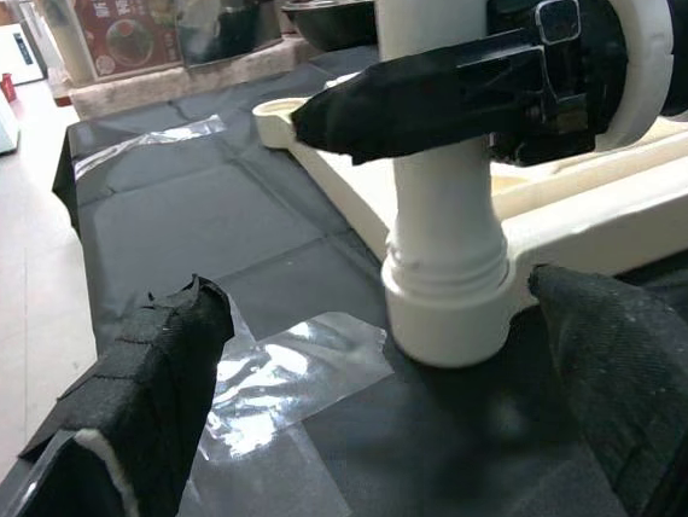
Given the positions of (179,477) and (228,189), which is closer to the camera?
(179,477)

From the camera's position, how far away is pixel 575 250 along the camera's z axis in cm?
19.4

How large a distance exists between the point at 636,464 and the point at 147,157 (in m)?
0.510

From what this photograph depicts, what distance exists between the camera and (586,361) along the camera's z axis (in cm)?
8.2

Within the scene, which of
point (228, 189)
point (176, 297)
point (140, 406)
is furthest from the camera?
point (228, 189)

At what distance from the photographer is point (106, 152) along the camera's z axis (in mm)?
536

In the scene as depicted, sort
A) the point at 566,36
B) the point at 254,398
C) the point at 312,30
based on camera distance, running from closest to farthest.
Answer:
the point at 566,36, the point at 254,398, the point at 312,30

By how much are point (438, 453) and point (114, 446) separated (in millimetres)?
133

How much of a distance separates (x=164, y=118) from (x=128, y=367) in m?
0.629

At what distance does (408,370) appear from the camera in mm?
206

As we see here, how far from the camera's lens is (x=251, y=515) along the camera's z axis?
163mm

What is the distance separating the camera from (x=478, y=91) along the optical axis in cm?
13.0

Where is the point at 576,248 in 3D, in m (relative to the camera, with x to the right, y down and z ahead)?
(0.092, -0.004, 0.194)

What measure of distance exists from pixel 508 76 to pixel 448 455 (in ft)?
0.405

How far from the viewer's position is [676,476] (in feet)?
0.205

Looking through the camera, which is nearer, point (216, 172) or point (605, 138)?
point (605, 138)

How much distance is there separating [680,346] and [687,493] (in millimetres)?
18

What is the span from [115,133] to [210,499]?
54.6 cm

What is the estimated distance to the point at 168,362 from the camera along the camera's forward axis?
0.074 metres

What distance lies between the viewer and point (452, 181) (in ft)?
0.536

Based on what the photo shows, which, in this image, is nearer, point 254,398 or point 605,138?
point 605,138

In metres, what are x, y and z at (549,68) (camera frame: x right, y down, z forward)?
(0.055, -0.051, 0.129)

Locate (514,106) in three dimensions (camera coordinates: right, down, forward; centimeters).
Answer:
(4.7, -4.1, 13.3)
